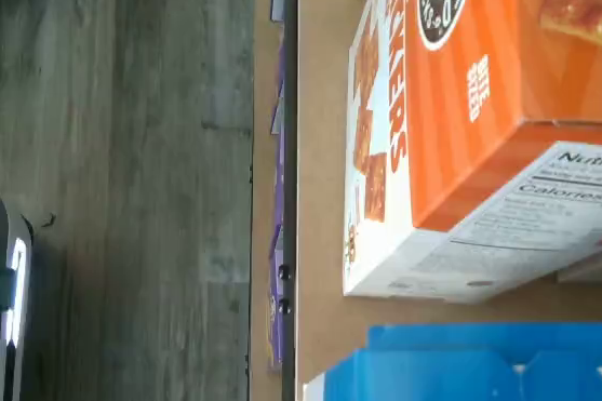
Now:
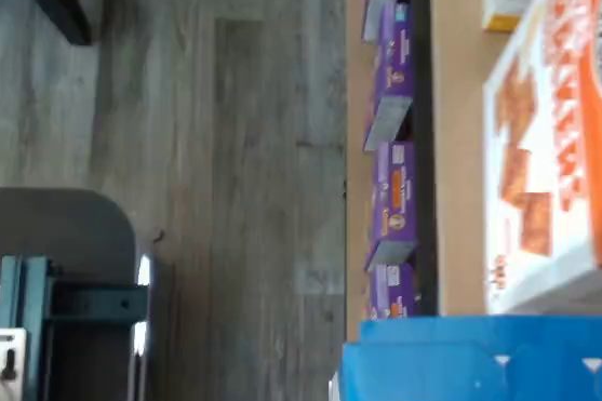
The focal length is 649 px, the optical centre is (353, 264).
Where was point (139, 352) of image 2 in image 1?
[14, 343]
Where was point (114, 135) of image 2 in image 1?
[1, 111]
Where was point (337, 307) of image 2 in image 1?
[243, 296]
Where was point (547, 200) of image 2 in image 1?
[382, 161]
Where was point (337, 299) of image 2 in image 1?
[243, 288]
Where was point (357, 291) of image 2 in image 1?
[262, 279]
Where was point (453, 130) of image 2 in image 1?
[315, 95]
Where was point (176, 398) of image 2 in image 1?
[66, 392]
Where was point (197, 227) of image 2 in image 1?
[92, 211]
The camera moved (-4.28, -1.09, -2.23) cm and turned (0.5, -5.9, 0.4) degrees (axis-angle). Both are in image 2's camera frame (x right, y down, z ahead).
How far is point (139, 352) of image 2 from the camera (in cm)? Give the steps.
Match in image 1: (14, 343)
Lens distortion: small
Without the rotation = (14, 343) rotated by (-0.5, 5.9, -0.4) degrees = (95, 347)
Disparity in x = 95 - 139 = -44 px
Pixels from centre = 95 - 353 = -258 px
Depth = (focal length · move right - pixels from centre · move ahead) / disparity = (649 · (-4.28) - (-258) · (-2.23)) / (-44) = (-2777.72 - 575.34) / (-44) = -3353.06 / (-44) = 76.2 cm
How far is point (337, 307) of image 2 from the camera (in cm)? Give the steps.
Match in image 1: (243, 296)
Lens distortion: small
Without the rotation = (243, 296) rotated by (-0.5, 5.9, -0.4) degrees = (311, 302)
Disparity in x = 311 - 337 = -26 px
Pixels from centre = 311 - 353 = -42 px
Depth = (focal length · move right - pixels from centre · move ahead) / disparity = (649 · (-4.28) - (-42) · (-2.23)) / (-26) = (-2777.72 - 93.66) / (-26) = -2871.38 / (-26) = 110.4 cm
